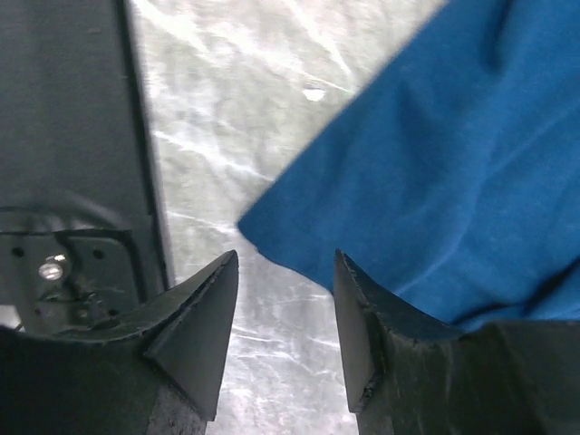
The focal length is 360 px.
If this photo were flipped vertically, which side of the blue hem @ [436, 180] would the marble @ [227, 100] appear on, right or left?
left

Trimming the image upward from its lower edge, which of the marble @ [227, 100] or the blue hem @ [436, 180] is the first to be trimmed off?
the blue hem

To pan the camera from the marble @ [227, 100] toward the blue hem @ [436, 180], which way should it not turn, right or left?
left

